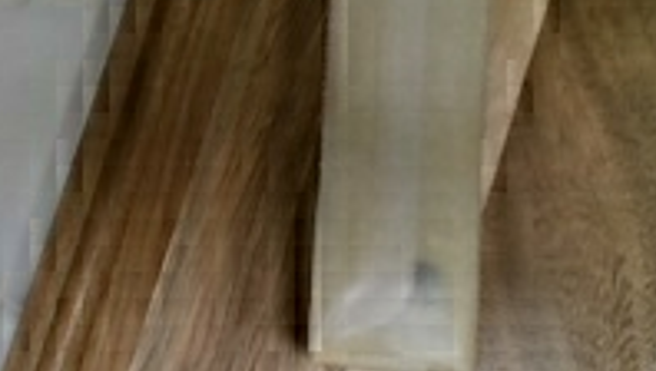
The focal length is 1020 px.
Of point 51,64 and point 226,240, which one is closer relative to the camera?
point 226,240

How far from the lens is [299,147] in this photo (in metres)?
0.227

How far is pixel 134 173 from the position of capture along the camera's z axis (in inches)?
8.95

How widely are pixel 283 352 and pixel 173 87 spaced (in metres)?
0.064

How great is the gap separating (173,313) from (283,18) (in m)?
0.070

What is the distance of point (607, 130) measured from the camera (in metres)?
0.226

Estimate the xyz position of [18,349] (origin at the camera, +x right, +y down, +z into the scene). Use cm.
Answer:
(-6.9, 3.7, 22.4)

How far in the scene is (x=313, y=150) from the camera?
0.743ft

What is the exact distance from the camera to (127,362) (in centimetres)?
22.2

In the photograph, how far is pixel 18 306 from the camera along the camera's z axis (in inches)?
9.40

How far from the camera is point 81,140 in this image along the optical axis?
0.230 meters

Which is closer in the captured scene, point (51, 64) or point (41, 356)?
point (41, 356)

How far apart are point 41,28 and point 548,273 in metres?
0.133

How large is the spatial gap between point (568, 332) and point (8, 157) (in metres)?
0.136

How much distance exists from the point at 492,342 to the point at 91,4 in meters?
0.125

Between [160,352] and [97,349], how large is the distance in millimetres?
14

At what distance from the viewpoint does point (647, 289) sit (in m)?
0.221

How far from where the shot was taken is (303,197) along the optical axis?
225 millimetres

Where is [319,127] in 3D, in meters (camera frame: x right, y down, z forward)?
(-0.002, -0.013, 0.227)

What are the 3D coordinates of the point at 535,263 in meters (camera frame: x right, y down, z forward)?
(0.044, 0.017, 0.222)

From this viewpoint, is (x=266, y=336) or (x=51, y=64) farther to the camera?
(x=51, y=64)
